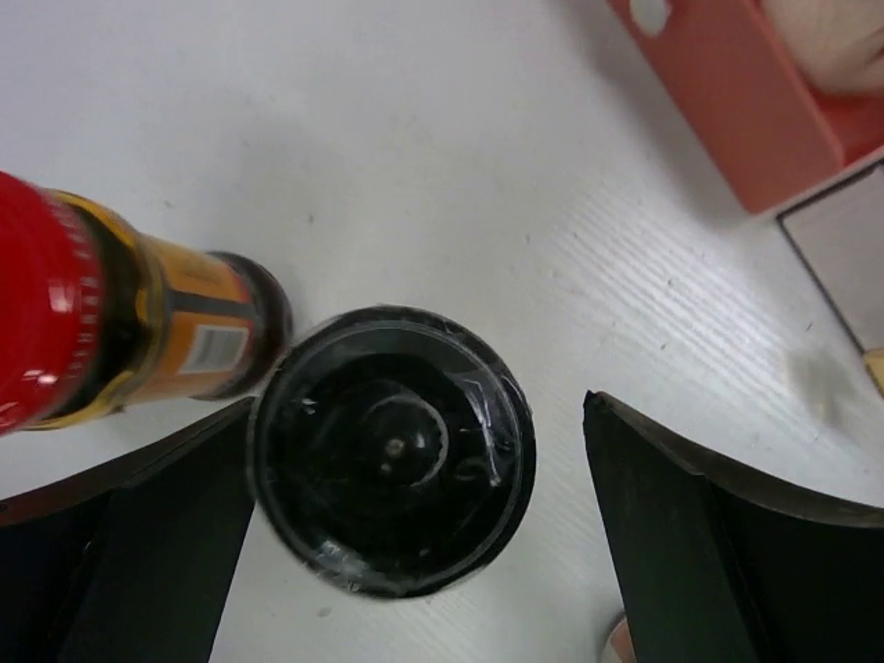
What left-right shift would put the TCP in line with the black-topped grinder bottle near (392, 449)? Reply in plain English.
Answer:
I need to move sideways to line up with the black-topped grinder bottle near (392, 449), and the move is 0.6 cm left.
